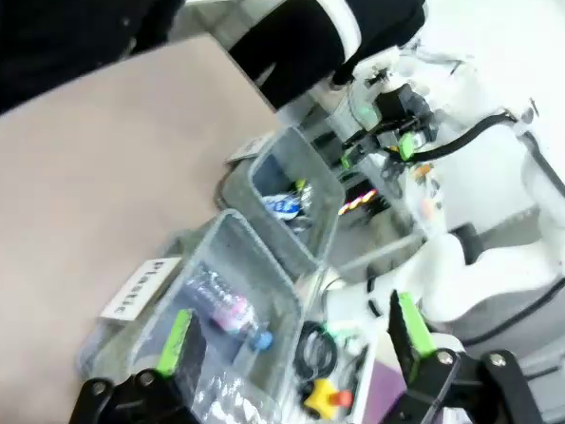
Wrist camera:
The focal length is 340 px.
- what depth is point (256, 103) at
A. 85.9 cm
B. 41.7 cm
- A.
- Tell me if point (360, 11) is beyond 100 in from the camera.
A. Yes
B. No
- B.
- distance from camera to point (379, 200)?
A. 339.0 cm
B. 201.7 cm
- B.
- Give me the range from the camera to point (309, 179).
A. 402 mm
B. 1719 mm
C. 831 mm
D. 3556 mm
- C.
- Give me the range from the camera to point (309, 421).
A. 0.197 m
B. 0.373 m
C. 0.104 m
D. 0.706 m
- D.
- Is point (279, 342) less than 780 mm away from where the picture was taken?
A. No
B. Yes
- B.
